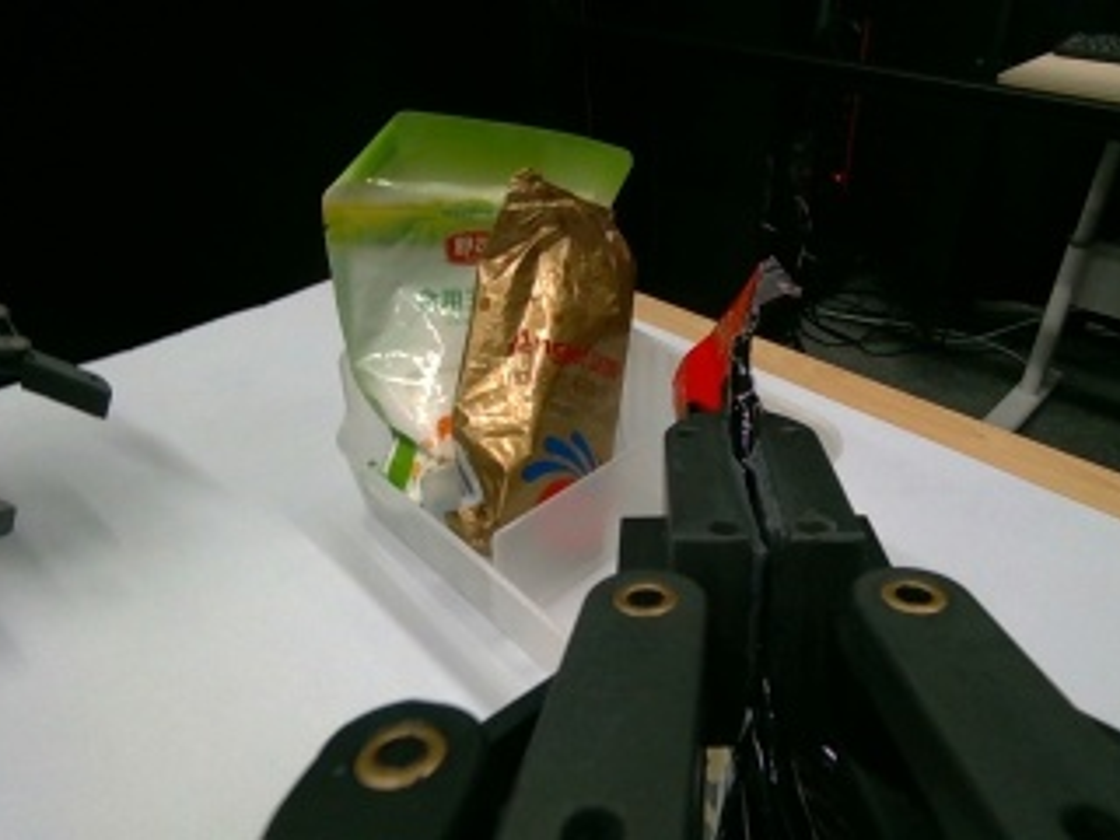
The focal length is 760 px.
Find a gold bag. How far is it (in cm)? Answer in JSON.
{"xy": [533, 414], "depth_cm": 34.7}
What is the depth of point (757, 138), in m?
1.639
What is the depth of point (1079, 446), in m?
1.634
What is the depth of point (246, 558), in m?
0.388
